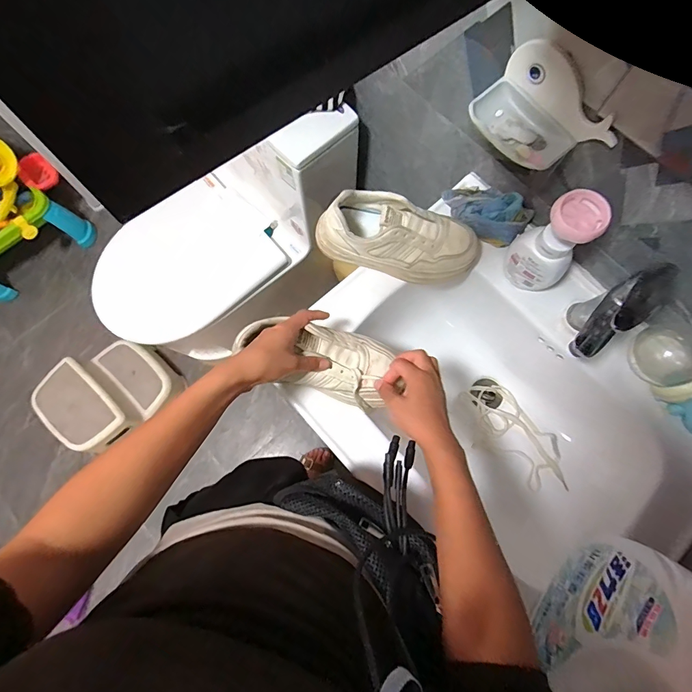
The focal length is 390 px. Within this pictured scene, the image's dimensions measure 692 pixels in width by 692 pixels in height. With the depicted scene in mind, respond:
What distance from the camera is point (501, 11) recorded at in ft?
1.470

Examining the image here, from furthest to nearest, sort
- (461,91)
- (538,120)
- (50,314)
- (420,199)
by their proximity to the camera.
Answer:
(50,314)
(420,199)
(461,91)
(538,120)

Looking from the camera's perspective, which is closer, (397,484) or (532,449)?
(397,484)

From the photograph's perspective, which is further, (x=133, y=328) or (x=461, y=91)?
(x=133, y=328)

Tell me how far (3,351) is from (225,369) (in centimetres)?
135.5

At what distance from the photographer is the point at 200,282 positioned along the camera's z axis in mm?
932

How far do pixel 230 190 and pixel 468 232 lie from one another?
658 millimetres

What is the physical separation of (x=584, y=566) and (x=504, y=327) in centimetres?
36.2

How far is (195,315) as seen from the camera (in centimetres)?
92.6

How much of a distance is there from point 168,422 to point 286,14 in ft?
1.100

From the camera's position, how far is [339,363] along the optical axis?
1.667ft

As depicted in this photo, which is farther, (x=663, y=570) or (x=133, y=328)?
(x=133, y=328)

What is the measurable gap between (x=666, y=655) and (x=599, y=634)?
72 mm

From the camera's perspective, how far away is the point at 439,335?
0.682 metres

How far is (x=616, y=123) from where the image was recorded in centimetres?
43.2

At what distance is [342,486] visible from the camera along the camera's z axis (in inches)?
16.61

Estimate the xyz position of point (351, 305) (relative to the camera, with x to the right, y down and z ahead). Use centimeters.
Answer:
(0.9, -6.2, 59.7)

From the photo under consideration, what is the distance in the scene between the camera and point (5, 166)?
1140mm

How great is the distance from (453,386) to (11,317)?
1.481 metres

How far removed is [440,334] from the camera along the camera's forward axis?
0.682m

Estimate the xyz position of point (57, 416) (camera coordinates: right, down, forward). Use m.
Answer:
(-0.791, 0.194, 1.067)

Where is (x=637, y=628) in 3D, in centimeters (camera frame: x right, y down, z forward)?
(26.6, 25.8, 35.5)

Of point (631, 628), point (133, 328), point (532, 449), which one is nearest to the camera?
point (631, 628)
